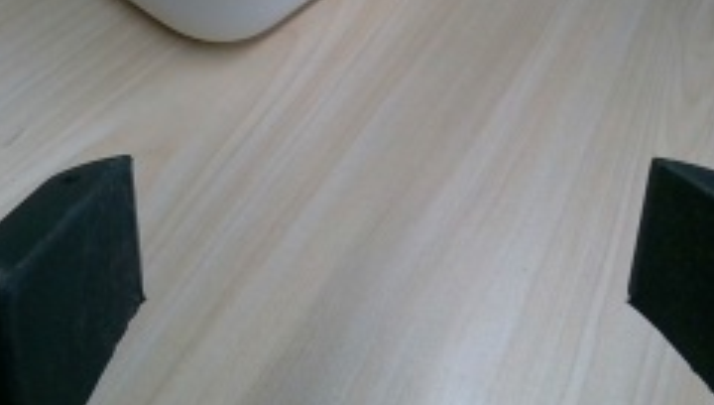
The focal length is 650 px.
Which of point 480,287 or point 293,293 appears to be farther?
point 480,287

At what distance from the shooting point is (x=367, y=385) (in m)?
0.202

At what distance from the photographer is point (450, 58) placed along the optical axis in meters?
0.282

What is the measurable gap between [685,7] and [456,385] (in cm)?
26.0

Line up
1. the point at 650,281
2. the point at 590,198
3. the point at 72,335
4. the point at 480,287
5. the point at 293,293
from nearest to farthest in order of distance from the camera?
the point at 72,335
the point at 650,281
the point at 293,293
the point at 480,287
the point at 590,198

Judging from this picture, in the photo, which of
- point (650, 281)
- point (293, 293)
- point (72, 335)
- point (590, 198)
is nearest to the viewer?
point (72, 335)

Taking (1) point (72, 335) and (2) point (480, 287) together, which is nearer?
(1) point (72, 335)

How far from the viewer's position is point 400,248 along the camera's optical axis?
22.8 cm

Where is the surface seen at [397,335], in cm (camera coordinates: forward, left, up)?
(21.2, -1.3, -4.2)

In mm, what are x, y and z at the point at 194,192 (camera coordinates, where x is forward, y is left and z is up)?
(218, 55, 4)

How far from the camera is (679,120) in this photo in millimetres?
301

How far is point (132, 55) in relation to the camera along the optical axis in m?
0.238

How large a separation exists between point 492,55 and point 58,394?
0.252 m

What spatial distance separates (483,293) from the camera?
0.229 metres

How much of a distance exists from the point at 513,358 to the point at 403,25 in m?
0.148

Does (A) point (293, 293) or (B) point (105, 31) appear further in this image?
(B) point (105, 31)

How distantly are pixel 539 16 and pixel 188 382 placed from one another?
0.767 ft

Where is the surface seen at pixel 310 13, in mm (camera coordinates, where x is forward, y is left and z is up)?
(273, 20, 82)

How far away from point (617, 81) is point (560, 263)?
10.9 centimetres

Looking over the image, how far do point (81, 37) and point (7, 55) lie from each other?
2.7 centimetres

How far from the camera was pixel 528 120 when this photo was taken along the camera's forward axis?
0.903 ft

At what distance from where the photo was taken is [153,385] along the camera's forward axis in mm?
185

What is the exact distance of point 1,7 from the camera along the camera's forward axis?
0.232m
